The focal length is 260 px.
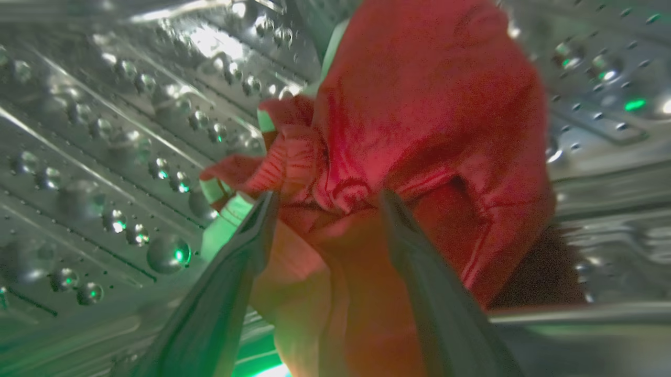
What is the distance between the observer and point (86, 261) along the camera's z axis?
0.169 m

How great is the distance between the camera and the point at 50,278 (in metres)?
0.159

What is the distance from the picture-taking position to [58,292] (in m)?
0.160

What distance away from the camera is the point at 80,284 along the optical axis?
16.5 cm

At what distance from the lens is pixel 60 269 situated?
0.532ft
